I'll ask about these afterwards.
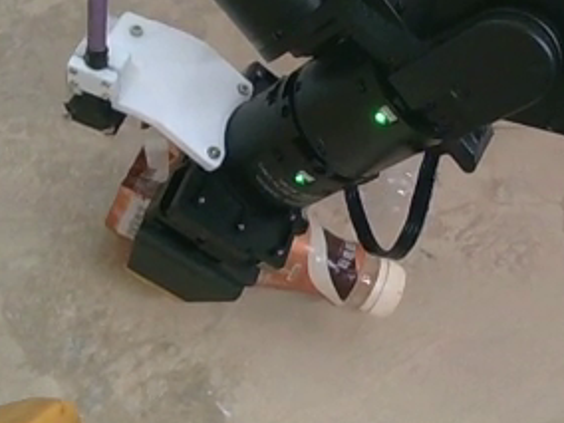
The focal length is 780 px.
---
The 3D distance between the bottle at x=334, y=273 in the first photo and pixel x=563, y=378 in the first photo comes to 186mm.
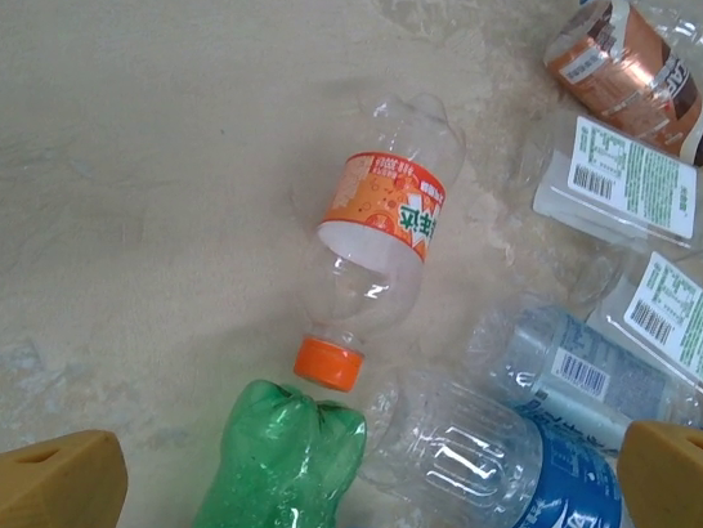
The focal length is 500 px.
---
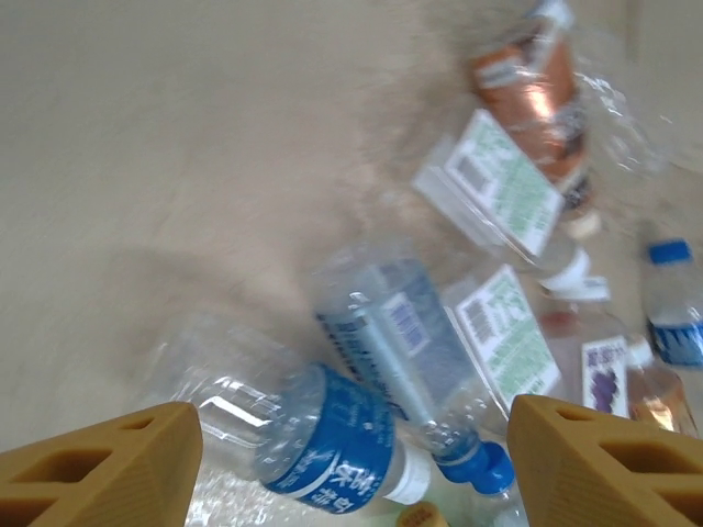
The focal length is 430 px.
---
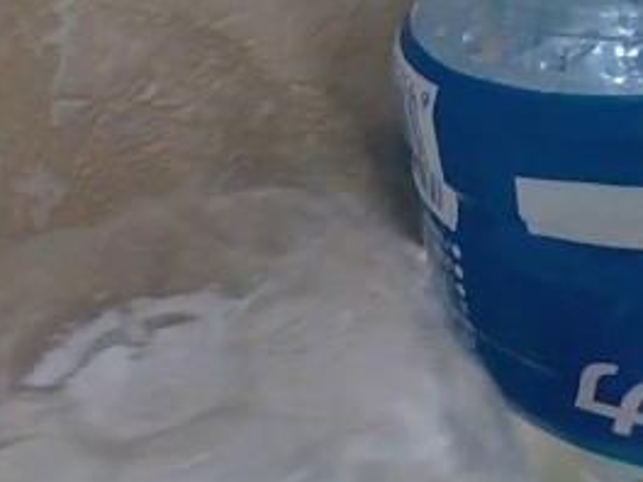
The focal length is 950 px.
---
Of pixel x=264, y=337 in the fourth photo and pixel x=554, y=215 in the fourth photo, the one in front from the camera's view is pixel x=554, y=215 in the fourth photo.
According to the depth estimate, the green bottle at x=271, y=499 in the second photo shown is 199mm from the camera.
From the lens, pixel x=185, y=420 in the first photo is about 400mm away.
